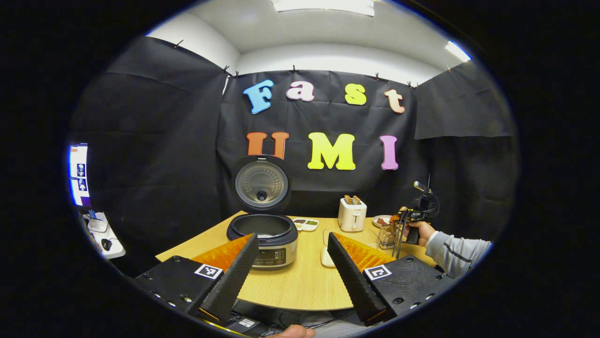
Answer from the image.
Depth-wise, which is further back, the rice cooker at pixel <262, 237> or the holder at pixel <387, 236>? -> The holder, it's more distant.
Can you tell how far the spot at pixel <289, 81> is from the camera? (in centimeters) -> Maybe 104.4 cm.
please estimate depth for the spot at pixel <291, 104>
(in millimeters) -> It's about 1046 mm away.
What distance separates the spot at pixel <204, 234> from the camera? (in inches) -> The camera is 21.0 in from the spot at pixel <204, 234>.
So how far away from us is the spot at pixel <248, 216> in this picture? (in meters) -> Its depth is about 0.490 m.
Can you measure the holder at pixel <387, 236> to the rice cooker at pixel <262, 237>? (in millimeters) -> About 485 mm.
